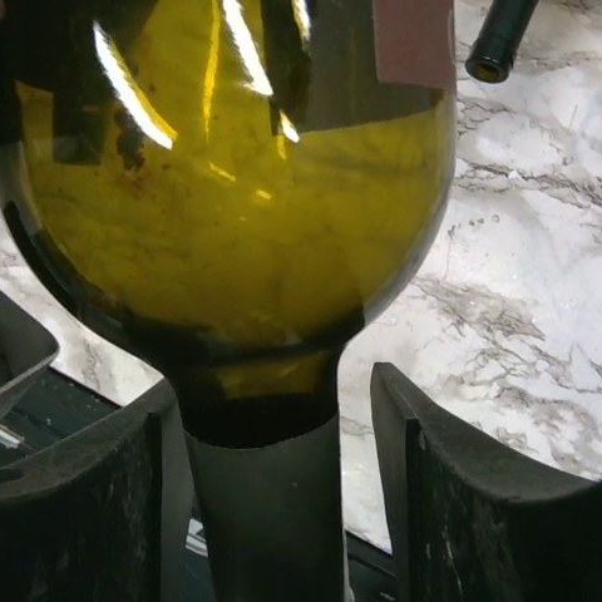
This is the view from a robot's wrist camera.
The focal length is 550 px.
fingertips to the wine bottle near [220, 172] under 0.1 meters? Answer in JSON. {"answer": true}
